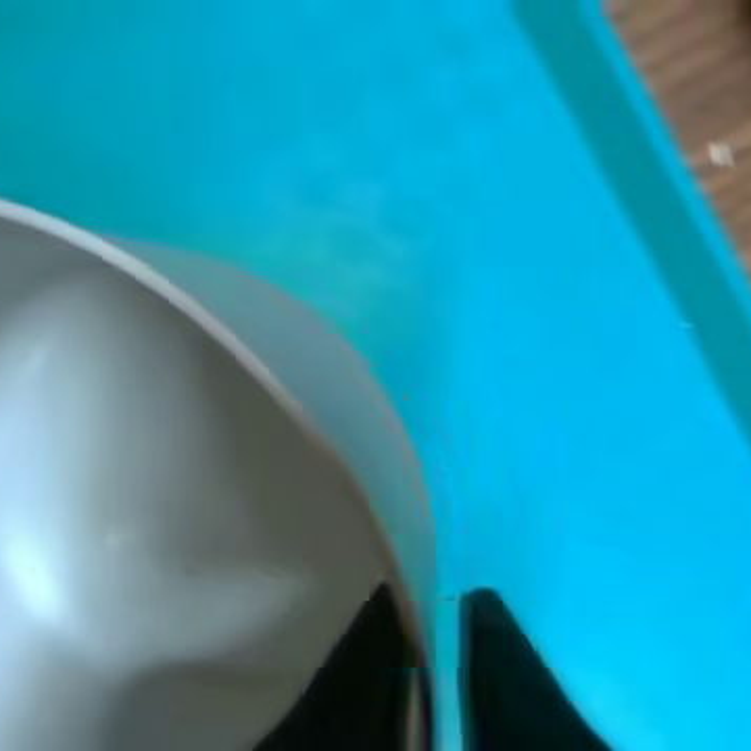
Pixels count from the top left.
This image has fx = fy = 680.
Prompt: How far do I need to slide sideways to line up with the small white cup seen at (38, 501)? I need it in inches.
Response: Left 2.9 inches

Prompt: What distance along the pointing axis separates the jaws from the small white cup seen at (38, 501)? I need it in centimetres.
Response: About 3.2 centimetres

